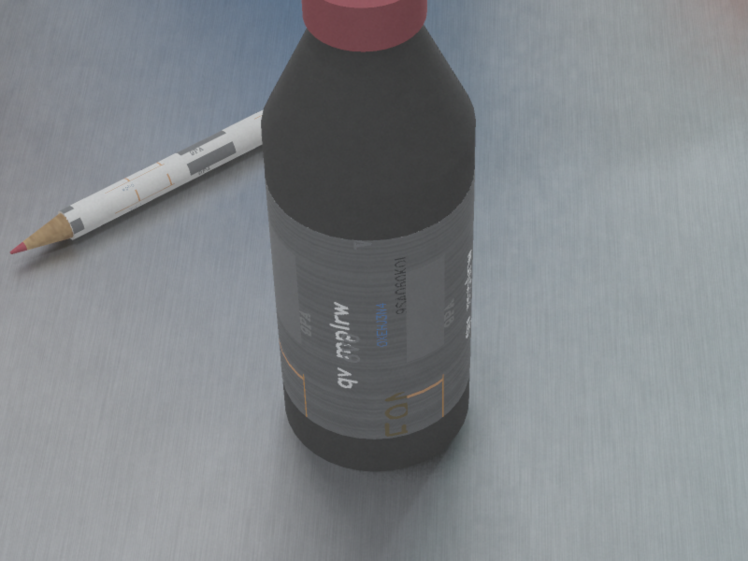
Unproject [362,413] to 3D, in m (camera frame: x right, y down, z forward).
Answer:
(-0.003, 0.037, 0.525)

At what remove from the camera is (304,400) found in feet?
1.75

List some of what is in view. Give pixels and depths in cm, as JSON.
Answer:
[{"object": "pen", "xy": [148, 183], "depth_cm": 61.5}]

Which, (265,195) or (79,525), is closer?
(79,525)

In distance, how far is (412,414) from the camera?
52.9cm

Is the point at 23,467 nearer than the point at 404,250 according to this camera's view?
No

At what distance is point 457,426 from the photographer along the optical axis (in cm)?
55.0

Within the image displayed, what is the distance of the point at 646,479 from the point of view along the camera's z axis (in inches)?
21.27

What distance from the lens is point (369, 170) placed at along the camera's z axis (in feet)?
1.51

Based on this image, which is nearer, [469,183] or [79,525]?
[469,183]

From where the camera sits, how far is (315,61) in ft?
1.50

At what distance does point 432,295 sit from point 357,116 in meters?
0.06

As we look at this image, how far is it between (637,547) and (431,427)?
0.217 ft

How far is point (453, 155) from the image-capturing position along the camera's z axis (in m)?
0.47

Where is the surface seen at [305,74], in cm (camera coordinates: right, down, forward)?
(-1.7, -5.0, 46.0)

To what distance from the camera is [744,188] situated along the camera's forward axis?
62.0cm

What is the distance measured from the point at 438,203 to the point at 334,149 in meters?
0.03

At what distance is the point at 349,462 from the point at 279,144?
0.370 ft
